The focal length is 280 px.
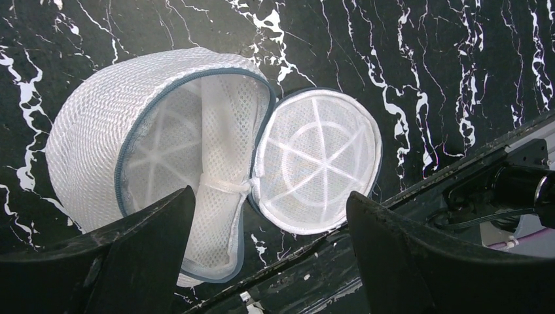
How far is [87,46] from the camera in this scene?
0.235m

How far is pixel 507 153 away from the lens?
0.412 metres

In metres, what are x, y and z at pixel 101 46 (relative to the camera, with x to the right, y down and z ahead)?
(-0.145, -0.097, 0.238)

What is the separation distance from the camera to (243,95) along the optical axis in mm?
213

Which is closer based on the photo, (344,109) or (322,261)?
(344,109)

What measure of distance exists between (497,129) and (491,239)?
166 millimetres

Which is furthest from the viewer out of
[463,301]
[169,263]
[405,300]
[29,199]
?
[29,199]

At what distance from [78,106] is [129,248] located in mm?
151

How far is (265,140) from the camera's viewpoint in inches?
10.98

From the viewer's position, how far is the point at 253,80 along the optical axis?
19.7cm

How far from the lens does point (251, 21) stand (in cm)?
27.4

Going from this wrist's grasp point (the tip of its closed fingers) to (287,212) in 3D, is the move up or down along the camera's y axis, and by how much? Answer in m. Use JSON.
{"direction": "down", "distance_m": 0.037}

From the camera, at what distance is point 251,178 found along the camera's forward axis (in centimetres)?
27.4

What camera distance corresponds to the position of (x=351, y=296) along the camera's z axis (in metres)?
0.355

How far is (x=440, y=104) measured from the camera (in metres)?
0.360

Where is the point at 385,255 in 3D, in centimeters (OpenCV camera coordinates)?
(3.8, 3.3, 9.6)

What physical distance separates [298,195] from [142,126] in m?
0.191

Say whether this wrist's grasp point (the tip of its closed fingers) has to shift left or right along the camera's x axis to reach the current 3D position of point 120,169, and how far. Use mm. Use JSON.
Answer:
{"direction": "left", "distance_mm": 68}

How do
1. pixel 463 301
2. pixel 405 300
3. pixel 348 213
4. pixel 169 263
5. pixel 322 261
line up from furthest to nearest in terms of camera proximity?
1. pixel 322 261
2. pixel 348 213
3. pixel 169 263
4. pixel 405 300
5. pixel 463 301

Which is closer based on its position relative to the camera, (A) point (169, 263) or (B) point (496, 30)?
(A) point (169, 263)

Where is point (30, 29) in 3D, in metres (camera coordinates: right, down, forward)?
(-0.192, -0.104, 0.222)

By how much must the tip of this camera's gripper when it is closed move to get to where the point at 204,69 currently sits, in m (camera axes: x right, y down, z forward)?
(-0.035, -0.068, 0.003)

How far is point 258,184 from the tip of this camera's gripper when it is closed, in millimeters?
130

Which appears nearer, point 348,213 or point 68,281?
point 68,281

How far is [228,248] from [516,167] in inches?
15.48

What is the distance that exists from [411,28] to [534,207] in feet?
0.861

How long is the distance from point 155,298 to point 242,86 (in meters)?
0.150
